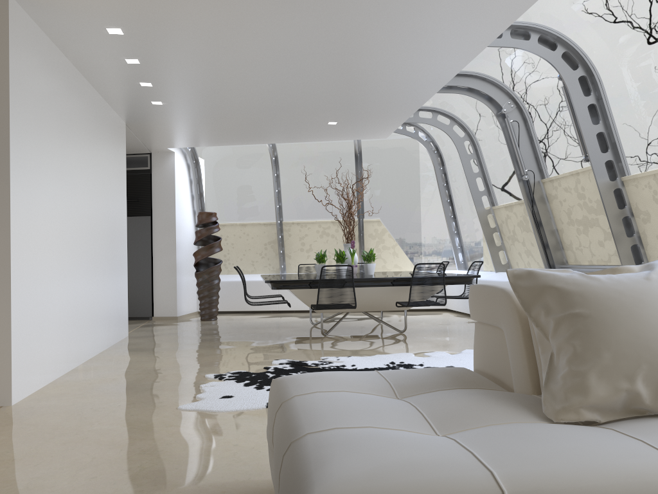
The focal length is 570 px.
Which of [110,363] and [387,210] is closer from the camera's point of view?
[110,363]

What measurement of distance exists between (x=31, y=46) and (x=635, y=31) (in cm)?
504

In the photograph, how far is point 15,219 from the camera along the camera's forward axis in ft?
13.4

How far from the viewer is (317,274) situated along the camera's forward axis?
26.1 feet

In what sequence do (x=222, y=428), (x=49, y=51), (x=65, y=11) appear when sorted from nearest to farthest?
(x=222, y=428)
(x=65, y=11)
(x=49, y=51)

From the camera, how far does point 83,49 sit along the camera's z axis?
5110mm

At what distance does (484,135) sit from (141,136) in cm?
512

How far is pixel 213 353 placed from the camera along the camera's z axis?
6078mm

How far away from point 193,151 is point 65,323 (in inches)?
234

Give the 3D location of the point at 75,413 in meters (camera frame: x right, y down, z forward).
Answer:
(-1.66, 1.09, 3.72)

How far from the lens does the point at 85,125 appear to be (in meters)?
5.89

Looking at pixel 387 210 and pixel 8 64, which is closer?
pixel 8 64

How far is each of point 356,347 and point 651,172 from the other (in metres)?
3.38

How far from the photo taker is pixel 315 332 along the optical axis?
7701 millimetres

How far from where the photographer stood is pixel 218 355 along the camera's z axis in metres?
5.94

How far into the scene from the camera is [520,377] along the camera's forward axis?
2099 mm

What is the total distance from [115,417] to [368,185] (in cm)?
762

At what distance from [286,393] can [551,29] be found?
4988mm

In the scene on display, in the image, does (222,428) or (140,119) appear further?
(140,119)

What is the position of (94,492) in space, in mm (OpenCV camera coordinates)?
(-993, 1040, 2417)

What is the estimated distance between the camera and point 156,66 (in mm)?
5596

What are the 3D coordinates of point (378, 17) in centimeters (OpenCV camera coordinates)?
(40, -184, 458)

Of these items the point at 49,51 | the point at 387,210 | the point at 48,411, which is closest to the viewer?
the point at 48,411
